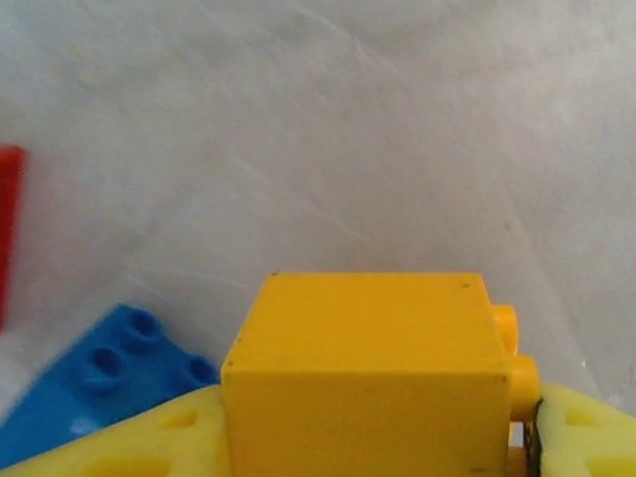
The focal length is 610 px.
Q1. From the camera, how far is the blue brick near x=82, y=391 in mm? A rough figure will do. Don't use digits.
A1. one hundred nineteen millimetres

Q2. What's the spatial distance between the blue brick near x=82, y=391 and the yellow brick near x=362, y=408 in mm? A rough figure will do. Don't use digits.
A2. sixty-four millimetres

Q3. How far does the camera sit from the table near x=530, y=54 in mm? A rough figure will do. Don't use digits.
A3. one hundred twelve millimetres

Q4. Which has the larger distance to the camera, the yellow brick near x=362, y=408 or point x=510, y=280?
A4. point x=510, y=280

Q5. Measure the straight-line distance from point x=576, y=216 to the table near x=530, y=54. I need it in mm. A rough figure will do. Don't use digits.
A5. thirty-five millimetres

